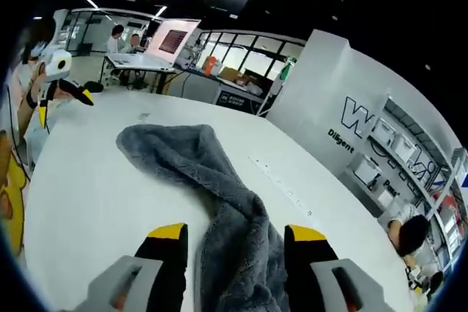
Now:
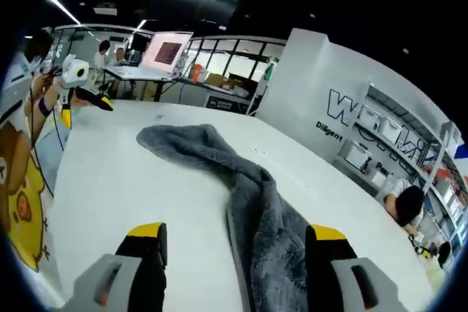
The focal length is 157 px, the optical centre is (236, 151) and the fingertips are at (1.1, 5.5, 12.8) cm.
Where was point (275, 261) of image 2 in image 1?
out of view
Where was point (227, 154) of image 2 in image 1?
[214, 173]
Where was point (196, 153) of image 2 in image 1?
[175, 168]
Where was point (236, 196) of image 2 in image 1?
[211, 236]
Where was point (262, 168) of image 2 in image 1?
[255, 196]
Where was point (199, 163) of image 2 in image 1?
[178, 180]
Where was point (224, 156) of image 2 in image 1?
[208, 175]
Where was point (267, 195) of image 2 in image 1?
[252, 242]
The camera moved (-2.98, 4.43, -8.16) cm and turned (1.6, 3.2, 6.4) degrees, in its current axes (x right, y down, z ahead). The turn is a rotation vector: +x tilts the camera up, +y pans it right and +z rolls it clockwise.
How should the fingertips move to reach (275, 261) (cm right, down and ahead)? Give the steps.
Match in image 1: out of view, so can't triangulate
Depth by eye ~ 15.7 cm
Right of the camera ~ 4.8 cm
Down from the camera ~ 13.8 cm
From the fingertips = (right, down, depth) - fingertips = (4.8, 13.8, 15.7) - (1.1, 5.5, 12.8) = (3.7, 8.3, 2.9) cm
Between the fingers? no
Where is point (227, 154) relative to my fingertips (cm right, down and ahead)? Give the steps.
Match in image 1: (214, 173)
Lens distortion: small
Corrected for the turn = (214, 173) rotated by (-1.6, -3.2, -6.4) degrees = (208, 181)
Shift in y = 181 - 154 = 27 px
Pixels from centre = 181 - 151 = 30 px
Depth = (focal length * move down - pixels from centre * move ahead) / shift = (157 * 4.43 - 30 * (-8.16)) / 27 = (695.51 - (-244.8)) / 27 = 940.31 / 27 = 34.8 cm
Right of the camera = (x - centre x) * depth / focal length = (227 - 236) * 34.8 / 157 = -2.0 cm
Down from the camera = (y - centre y) * depth / focal length = (154 - 151) * 34.8 / 157 = 0.7 cm
From the fingertips = (right, down, depth) - fingertips = (-2.0, 0.7, 34.8) - (1.1, 5.5, 12.8) = (-3.1, -4.8, 22.0) cm
Between the fingers? no
